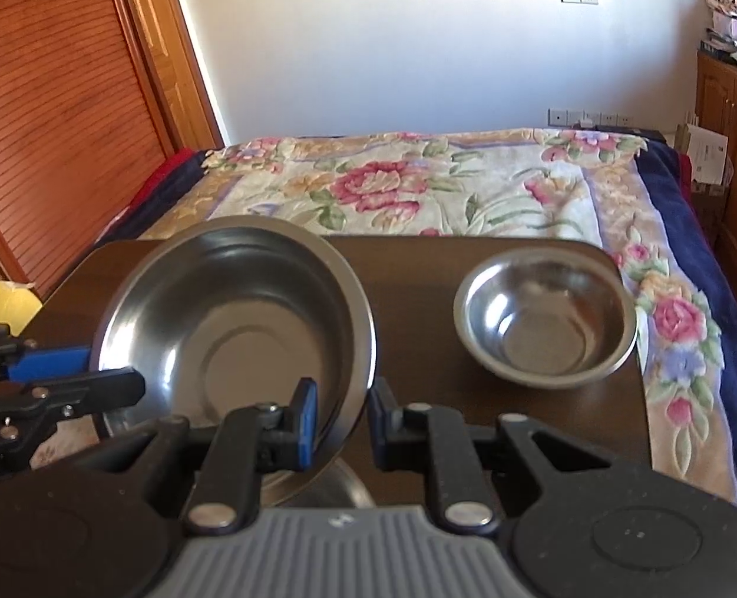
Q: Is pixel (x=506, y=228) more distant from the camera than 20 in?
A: Yep.
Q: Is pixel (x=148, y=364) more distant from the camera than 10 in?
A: Nope.
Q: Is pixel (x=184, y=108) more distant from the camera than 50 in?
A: Yep.
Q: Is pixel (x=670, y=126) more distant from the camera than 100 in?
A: Nope.
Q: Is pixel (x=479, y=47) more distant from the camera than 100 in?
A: Nope.
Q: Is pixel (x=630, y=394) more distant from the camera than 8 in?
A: Yep.
